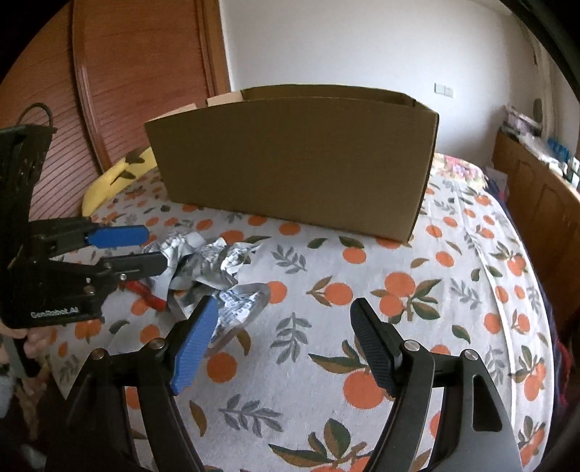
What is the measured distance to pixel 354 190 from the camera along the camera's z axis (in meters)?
0.177

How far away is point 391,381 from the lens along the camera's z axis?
0.194 feet

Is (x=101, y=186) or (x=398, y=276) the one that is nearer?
(x=398, y=276)

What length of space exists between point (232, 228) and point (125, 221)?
18.5 cm

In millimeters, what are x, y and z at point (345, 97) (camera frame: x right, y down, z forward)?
(101, -237, 304)

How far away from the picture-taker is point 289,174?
19.0 centimetres

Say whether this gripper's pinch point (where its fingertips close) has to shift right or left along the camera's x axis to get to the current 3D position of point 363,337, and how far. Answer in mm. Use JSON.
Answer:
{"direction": "right", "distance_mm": 35}

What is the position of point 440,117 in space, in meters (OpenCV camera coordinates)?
(1.313, -1.028, 1.313)

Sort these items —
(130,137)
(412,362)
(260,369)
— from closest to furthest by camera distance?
1. (412,362)
2. (260,369)
3. (130,137)

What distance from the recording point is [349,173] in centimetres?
16.8

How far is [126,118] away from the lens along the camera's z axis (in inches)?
23.30

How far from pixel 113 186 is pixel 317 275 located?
0.674 meters

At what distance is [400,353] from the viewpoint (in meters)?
0.066

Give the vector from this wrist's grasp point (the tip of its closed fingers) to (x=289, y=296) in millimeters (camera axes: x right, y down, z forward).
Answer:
(2, 5, 34)

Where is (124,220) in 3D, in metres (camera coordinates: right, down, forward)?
(-0.239, -0.031, 0.272)

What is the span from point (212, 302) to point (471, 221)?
0.972 feet

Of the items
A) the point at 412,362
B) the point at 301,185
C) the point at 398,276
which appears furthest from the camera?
the point at 301,185

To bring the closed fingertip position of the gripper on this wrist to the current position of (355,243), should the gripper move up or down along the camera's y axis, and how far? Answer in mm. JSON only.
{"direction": "up", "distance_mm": 34}

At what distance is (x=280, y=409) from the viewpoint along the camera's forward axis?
102mm

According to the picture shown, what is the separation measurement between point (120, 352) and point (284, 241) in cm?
17.8

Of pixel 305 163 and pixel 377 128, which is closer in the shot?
pixel 377 128

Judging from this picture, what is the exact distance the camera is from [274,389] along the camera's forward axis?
0.368 feet

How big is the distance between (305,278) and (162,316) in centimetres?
12.2

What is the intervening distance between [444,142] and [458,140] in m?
0.147

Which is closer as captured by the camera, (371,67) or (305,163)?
(305,163)

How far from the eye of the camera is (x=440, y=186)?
10.63 inches

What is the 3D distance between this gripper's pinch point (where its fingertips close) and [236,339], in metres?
0.047
